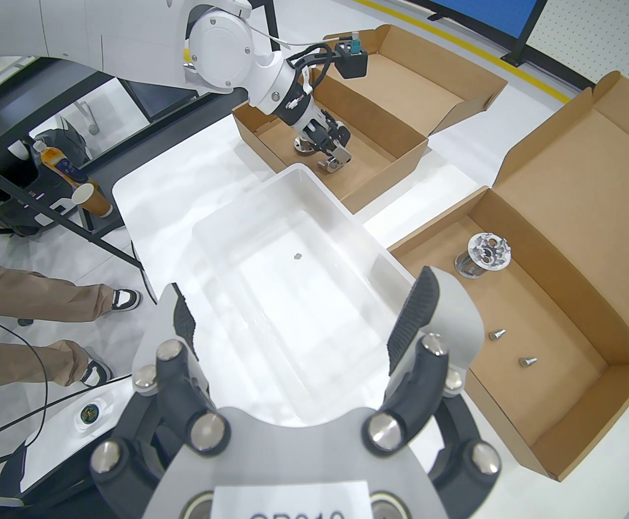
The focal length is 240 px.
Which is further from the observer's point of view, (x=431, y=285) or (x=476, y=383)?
(x=476, y=383)

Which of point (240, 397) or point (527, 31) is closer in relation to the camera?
point (240, 397)

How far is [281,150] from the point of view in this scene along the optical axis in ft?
1.62

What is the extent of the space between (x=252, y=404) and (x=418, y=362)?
1.057ft

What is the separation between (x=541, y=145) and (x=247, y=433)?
476mm

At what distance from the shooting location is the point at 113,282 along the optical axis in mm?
1191

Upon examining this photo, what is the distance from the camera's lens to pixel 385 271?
31.7 cm

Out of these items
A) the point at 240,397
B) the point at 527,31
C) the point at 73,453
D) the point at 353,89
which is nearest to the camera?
the point at 240,397

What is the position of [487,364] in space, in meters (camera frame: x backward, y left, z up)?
(-0.309, -0.241, -0.147)

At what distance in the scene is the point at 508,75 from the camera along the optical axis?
126.5 centimetres

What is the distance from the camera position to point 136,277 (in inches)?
46.86

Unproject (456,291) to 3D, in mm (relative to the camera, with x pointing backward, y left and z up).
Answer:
(-83, -52, -13)

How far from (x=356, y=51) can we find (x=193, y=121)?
0.80m

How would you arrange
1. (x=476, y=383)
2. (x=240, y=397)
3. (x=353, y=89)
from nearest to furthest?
1. (x=476, y=383)
2. (x=240, y=397)
3. (x=353, y=89)

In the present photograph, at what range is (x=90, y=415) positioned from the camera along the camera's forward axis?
55.7 centimetres

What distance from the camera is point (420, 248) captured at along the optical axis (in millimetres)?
377

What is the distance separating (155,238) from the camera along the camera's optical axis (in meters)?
0.43

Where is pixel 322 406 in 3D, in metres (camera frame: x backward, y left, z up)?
(-0.314, -0.016, -0.201)

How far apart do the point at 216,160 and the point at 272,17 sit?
0.41 meters

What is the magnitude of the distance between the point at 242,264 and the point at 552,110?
181.6 cm

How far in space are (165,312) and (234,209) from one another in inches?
11.18

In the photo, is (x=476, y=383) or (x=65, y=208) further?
(x=65, y=208)

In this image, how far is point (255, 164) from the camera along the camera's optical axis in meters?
0.48
